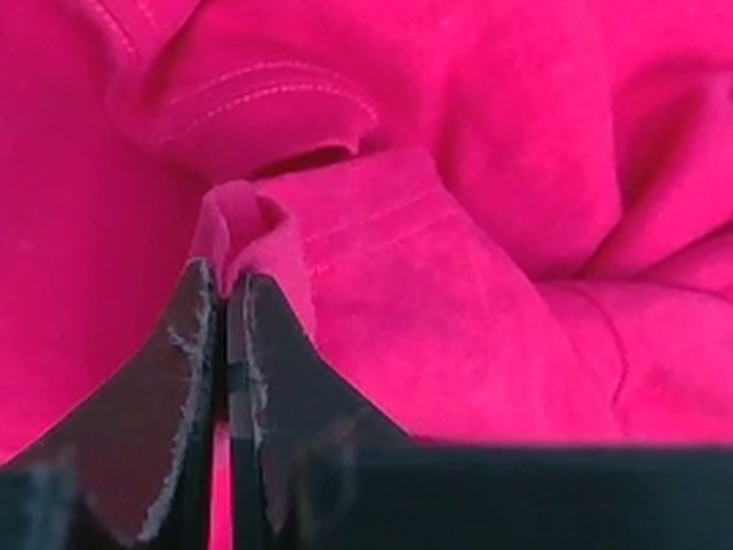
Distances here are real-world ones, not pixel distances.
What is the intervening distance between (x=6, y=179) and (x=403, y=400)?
0.11m

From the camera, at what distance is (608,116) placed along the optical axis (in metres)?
0.29

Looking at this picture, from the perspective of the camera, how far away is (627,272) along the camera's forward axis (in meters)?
0.32

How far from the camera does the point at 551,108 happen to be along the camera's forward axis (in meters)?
0.29

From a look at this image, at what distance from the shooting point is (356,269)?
251mm

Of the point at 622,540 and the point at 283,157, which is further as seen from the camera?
the point at 283,157

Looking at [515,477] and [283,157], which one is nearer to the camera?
[515,477]

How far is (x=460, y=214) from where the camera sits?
0.883ft

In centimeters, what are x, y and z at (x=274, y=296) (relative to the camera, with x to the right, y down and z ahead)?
(-1.2, 0.3, 13.4)

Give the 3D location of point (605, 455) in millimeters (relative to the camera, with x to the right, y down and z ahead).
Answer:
(8, 6, 36)

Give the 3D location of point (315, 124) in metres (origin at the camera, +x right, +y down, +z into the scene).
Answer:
(-0.013, -0.037, 0.260)

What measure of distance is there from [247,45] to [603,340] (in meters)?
0.12

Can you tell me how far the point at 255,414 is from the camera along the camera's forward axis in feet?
0.31

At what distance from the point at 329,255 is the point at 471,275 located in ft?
0.12

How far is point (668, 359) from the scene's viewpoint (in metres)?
0.31

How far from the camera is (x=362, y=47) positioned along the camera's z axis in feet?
0.87

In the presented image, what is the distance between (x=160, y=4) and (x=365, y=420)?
6.53 inches

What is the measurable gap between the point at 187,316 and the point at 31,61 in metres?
0.15

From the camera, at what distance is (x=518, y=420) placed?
0.27 m

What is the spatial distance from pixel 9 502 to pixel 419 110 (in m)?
0.26
